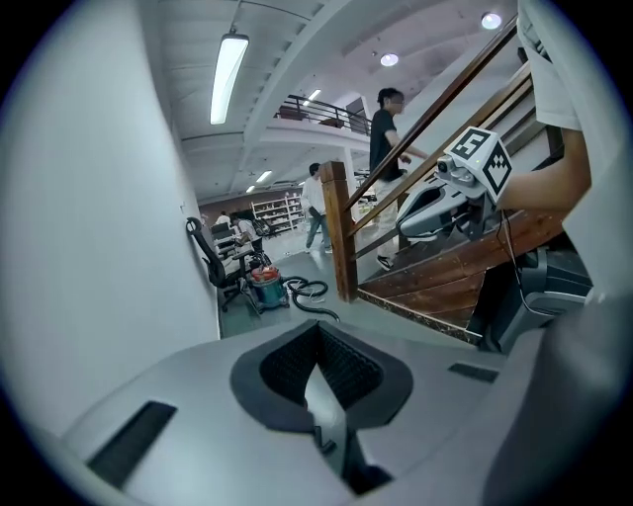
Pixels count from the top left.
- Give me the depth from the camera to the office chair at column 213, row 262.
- 1.40 meters
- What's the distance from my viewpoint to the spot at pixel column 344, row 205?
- 1.18 meters
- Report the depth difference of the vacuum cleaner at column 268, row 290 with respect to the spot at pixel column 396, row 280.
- 0.39 meters
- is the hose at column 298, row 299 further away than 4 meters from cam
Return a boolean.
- False
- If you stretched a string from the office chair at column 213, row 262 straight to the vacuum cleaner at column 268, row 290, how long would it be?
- 0.67 meters
